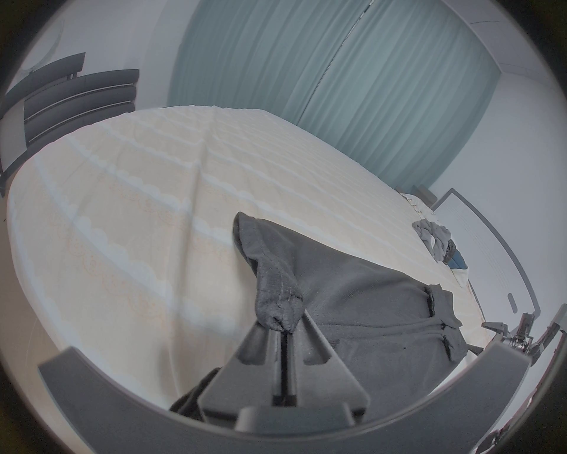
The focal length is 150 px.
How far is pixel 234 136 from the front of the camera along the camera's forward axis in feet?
1.13

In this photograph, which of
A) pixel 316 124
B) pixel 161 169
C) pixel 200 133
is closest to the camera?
pixel 161 169

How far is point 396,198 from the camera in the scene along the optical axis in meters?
0.92

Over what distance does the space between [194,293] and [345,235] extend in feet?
0.78

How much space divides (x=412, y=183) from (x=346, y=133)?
0.98 meters

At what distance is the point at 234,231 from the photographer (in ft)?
0.50

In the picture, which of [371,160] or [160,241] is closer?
[160,241]

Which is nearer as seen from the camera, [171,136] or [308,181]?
[171,136]

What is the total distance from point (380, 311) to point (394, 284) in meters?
0.07

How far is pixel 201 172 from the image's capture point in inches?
7.62

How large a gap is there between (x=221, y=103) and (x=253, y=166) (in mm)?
1622

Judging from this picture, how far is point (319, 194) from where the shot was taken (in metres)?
0.32

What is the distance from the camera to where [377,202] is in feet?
1.76

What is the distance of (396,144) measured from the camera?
119.8cm

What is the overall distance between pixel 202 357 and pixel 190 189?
0.551 ft

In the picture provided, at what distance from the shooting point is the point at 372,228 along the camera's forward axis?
13.17 inches

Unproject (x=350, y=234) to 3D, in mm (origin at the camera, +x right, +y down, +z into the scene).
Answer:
(122, 13, 264)

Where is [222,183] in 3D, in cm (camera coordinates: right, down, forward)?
(-8.4, -6.1, 19.9)

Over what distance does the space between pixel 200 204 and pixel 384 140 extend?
1732mm

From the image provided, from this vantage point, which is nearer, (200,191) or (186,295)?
(186,295)

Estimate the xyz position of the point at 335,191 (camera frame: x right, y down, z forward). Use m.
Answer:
(0.135, -0.093, 0.376)

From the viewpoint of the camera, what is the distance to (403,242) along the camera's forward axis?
0.39 meters

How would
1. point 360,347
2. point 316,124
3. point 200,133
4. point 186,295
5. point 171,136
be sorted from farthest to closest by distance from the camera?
point 316,124 > point 200,133 > point 171,136 > point 360,347 > point 186,295
